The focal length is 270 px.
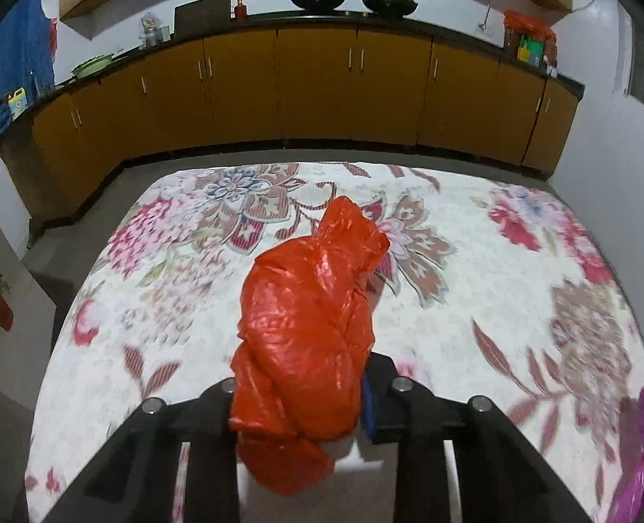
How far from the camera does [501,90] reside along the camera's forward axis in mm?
1022

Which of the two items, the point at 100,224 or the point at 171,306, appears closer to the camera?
the point at 171,306

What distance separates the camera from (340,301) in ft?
0.292

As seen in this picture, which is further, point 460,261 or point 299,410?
point 460,261

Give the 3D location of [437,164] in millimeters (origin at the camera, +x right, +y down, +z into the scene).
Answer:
(658, -559, 1361)

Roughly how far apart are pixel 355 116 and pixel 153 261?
4.483 ft

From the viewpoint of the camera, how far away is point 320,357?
73mm

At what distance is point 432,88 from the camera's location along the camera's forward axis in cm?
110.2

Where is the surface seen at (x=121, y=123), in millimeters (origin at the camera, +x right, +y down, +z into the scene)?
(-1249, -882, 1158)

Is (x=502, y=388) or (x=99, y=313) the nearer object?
(x=502, y=388)

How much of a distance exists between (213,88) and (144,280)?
139.6 cm

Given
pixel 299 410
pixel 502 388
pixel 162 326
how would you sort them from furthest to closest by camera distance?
pixel 162 326 → pixel 502 388 → pixel 299 410

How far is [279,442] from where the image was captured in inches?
2.66

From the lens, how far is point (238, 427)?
60mm

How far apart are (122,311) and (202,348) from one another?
0.074 metres

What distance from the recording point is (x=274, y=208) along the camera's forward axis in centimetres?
21.0

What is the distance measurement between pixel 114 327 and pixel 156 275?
49mm

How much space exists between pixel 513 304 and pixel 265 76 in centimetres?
140.4

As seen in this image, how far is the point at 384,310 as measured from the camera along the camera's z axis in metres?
0.151

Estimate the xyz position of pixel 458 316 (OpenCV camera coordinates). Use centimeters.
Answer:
(8.5, 3.3, 14.8)

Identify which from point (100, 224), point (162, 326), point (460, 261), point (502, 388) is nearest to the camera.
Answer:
point (502, 388)

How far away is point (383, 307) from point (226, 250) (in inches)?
4.47

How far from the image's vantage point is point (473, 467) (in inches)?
1.74
